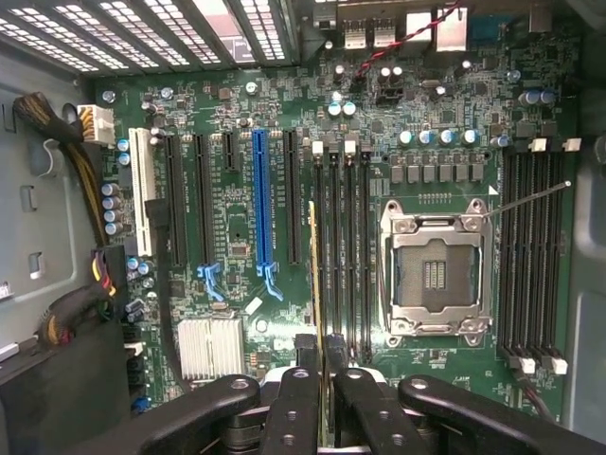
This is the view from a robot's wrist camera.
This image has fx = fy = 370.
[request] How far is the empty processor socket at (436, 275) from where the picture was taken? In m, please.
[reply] 0.256m
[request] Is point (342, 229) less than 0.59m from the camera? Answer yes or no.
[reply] yes
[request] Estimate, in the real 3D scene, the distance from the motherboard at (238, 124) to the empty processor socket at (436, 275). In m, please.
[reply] 0.170m
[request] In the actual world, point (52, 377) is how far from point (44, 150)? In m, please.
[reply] 0.129m
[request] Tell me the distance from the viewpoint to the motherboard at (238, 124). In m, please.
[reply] 0.255m
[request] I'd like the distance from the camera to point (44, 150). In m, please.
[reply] 0.218m
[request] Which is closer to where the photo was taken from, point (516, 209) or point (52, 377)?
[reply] point (52, 377)
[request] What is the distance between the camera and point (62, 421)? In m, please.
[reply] 0.193m
